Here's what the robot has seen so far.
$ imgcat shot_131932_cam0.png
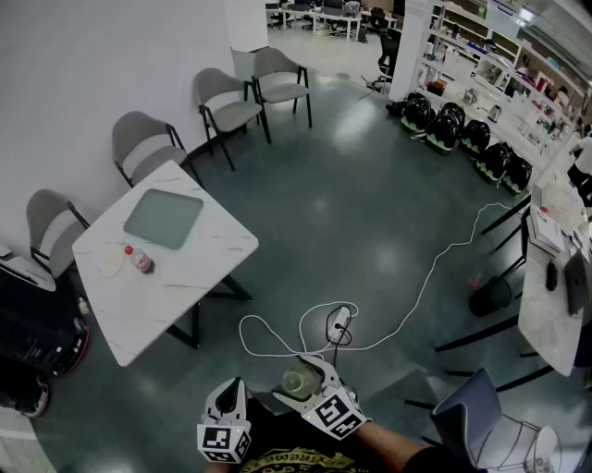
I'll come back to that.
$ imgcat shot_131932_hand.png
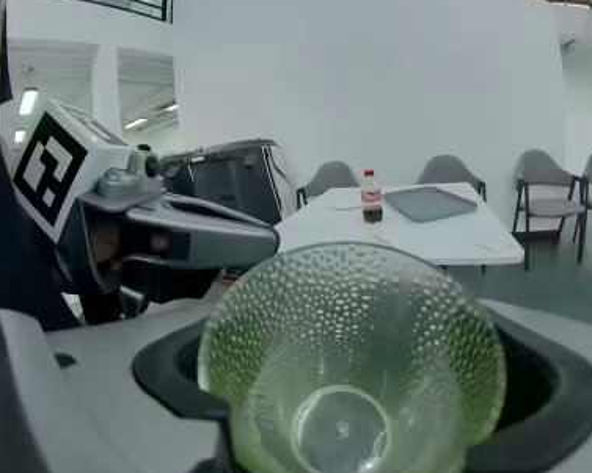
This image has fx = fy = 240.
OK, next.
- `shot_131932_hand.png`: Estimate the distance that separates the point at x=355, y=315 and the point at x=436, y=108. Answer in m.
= 1.9
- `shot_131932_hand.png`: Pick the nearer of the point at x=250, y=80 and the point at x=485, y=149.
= point at x=485, y=149
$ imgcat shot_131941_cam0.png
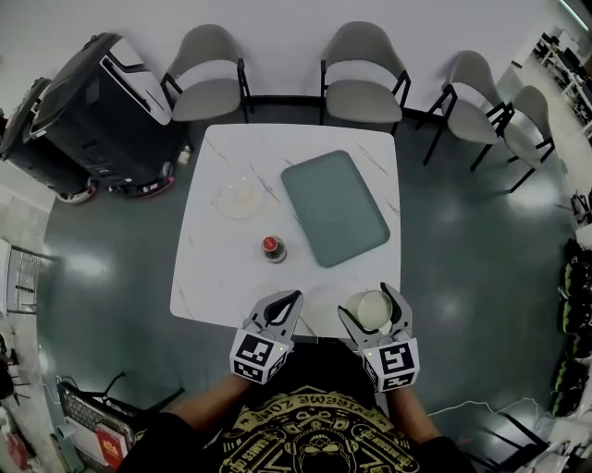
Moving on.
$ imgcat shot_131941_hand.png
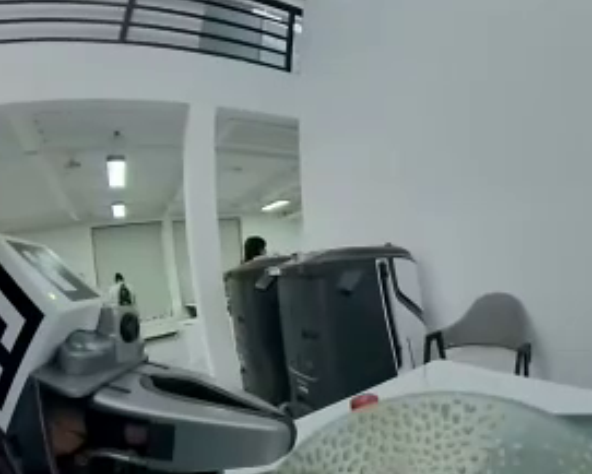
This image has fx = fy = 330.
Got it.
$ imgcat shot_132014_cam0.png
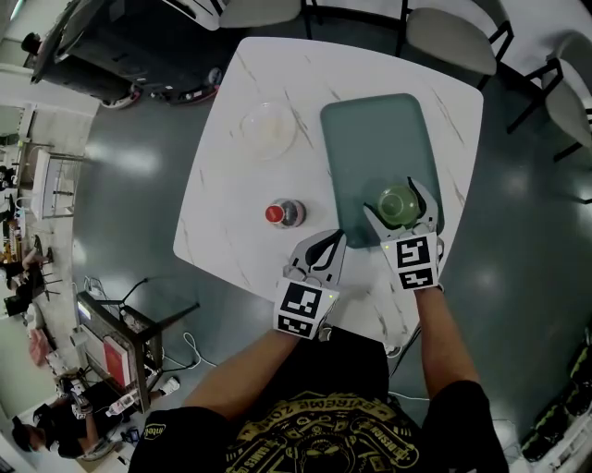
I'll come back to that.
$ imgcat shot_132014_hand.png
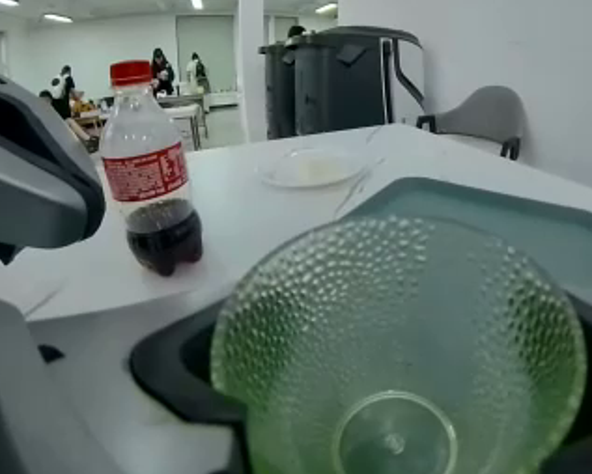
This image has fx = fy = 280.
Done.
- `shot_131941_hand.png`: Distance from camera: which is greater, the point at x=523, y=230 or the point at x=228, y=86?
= point at x=228, y=86
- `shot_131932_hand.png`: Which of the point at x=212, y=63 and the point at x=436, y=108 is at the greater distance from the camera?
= point at x=212, y=63
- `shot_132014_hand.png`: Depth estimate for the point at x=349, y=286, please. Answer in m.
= 0.1
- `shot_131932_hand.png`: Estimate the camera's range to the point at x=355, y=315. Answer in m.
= 0.1
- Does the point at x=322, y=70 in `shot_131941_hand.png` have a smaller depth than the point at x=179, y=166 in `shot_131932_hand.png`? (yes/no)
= no
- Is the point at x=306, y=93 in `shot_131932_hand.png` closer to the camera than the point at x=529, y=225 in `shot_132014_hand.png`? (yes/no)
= no
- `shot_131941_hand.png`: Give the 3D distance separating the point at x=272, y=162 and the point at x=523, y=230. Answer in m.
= 4.1
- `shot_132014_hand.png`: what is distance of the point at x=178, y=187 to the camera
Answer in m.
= 0.2
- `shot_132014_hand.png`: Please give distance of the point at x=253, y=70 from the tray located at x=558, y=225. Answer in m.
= 2.8
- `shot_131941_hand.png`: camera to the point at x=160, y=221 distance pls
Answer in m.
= 7.5
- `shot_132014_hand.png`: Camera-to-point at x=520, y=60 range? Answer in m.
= 0.8
